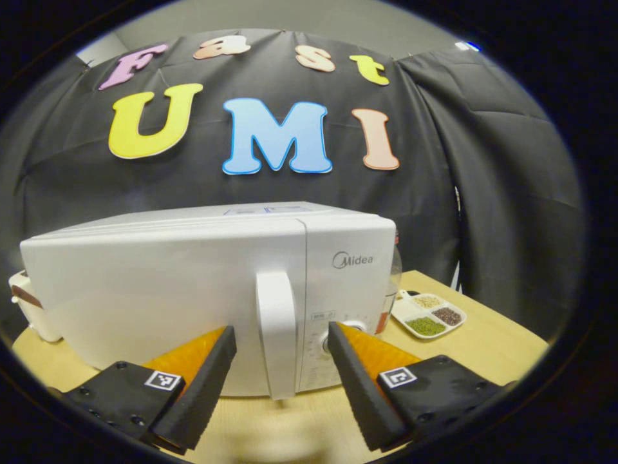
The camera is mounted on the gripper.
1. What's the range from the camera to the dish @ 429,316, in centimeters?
The depth is 36.2 cm.
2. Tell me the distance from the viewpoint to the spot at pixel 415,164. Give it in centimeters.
Close to 77.6 cm.
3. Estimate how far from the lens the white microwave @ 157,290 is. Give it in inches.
Its depth is about 4.5 in.
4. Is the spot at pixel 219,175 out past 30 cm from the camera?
yes
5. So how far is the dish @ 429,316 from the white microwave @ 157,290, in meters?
About 0.479 m.
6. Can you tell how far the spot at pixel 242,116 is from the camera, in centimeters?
Its depth is about 55.2 cm.
